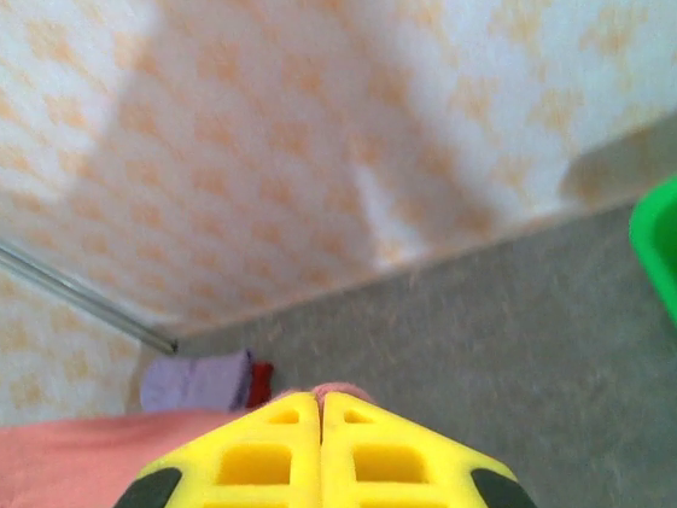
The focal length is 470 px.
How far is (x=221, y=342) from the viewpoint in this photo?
910 millimetres

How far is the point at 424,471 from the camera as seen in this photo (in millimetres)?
70

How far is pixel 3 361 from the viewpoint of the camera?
0.76m

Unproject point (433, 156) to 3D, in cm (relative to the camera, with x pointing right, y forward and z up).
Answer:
(11.9, 58.8, 12.2)

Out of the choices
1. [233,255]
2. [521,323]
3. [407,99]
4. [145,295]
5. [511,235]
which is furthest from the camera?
[145,295]

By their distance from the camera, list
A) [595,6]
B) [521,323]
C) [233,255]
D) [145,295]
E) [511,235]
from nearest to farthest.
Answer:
[595,6]
[521,323]
[511,235]
[233,255]
[145,295]

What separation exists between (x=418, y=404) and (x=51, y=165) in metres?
0.60

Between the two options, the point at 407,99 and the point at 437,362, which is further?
the point at 437,362

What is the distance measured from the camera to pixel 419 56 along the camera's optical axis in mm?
487

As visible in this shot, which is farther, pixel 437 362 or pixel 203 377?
pixel 203 377

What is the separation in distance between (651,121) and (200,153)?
538mm

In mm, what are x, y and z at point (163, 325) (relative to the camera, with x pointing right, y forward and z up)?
(-371, 991, -151)

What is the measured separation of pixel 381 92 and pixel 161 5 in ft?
0.81

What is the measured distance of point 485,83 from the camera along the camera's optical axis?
506 millimetres

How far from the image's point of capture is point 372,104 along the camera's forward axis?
53.6 cm

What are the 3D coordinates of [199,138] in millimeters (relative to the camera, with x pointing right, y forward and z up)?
(-177, 592, 148)

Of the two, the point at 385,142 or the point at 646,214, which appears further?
the point at 385,142

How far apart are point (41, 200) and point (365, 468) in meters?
0.80

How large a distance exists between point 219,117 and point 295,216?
0.19m

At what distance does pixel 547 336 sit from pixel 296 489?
56.1 cm

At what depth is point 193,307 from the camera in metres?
0.92

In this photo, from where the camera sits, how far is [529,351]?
0.56 m

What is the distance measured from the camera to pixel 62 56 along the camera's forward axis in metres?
0.51
